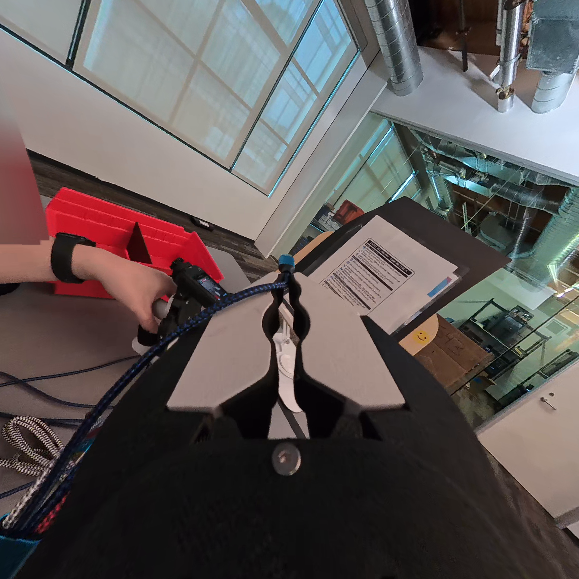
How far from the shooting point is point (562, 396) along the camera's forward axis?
270.5cm

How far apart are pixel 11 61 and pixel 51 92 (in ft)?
0.72

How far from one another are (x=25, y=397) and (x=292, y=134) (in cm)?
367.7

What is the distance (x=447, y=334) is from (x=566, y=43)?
7.106ft

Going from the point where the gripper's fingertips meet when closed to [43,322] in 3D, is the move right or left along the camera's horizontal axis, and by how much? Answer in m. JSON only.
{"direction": "left", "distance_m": 0.361}

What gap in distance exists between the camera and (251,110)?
2.78m

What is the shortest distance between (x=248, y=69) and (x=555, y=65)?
2528 mm

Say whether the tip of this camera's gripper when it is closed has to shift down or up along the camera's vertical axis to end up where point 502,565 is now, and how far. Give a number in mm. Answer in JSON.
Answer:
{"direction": "down", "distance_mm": 50}

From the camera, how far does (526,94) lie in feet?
7.12

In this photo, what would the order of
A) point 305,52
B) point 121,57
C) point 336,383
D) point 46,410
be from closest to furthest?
point 336,383
point 46,410
point 121,57
point 305,52

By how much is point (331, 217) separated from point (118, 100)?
2905 millimetres

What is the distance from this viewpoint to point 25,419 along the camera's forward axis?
0.821 ft

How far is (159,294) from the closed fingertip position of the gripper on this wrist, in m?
0.27

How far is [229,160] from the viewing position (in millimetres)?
3007

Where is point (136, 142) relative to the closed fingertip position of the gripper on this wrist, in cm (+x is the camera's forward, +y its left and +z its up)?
(222.5, 148.9, 143.1)

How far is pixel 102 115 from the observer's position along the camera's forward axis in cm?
212.4

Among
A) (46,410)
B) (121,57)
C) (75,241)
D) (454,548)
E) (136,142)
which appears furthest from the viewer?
(136,142)

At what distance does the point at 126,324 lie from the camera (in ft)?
1.45

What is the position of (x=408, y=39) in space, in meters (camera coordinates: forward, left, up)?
(2.353, -1.155, 2.426)

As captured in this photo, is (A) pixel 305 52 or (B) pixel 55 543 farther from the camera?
(A) pixel 305 52

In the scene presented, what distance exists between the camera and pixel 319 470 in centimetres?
4.8

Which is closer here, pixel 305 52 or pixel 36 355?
pixel 36 355

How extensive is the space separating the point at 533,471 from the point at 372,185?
4741 mm

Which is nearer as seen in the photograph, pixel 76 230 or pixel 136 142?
pixel 76 230

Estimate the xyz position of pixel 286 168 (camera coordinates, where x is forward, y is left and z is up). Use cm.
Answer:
(342.5, 3.6, 170.7)

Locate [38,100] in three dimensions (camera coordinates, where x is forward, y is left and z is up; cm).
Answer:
(187.9, 194.0, 145.9)

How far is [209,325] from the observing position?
0.09 meters
